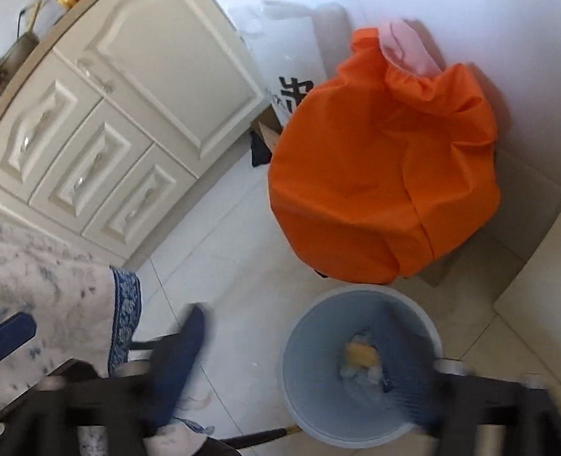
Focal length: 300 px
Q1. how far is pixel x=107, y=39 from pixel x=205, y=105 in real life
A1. 383mm

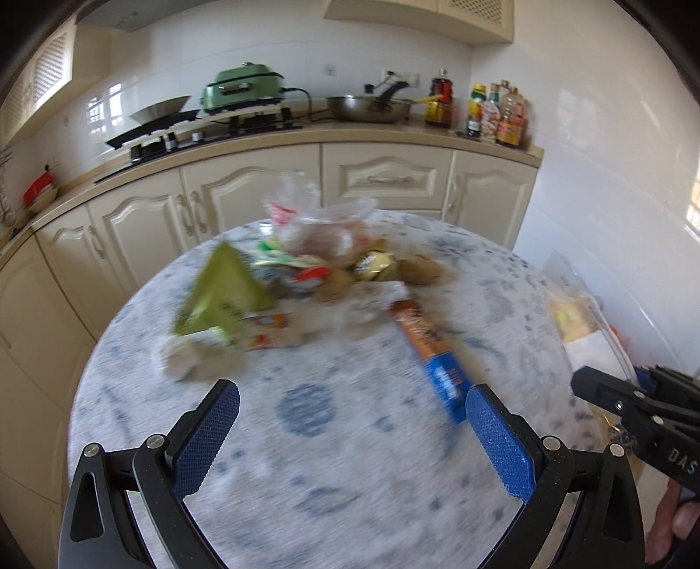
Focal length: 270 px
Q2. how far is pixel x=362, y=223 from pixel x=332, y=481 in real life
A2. 223mm

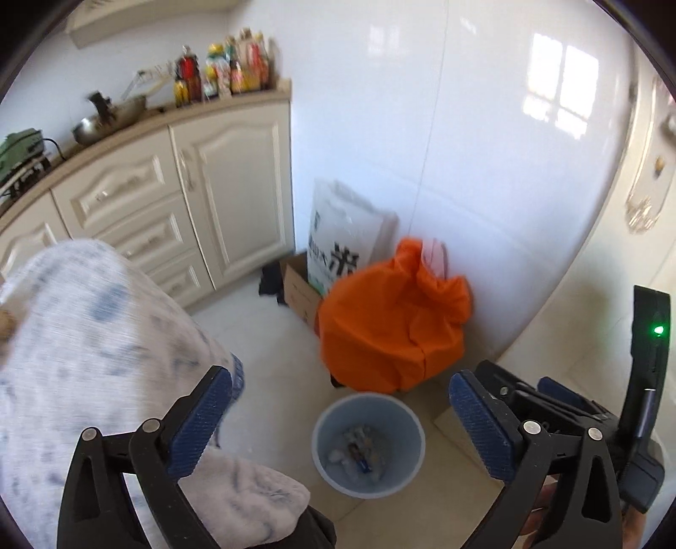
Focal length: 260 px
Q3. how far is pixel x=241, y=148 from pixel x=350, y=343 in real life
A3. 691mm

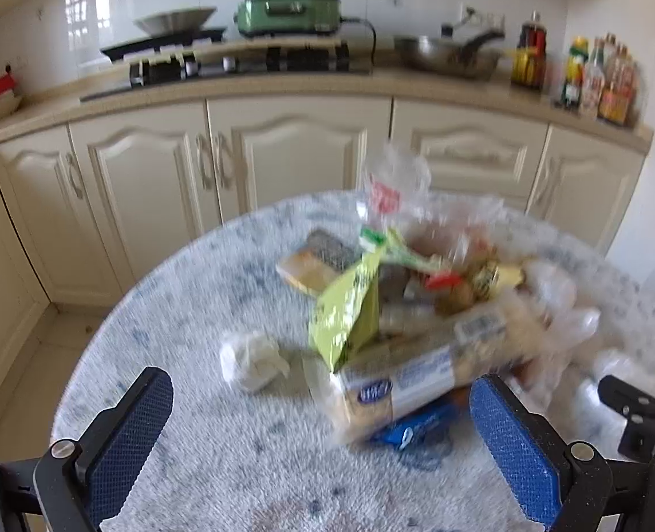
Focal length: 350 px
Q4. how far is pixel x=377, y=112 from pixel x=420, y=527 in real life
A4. 730mm

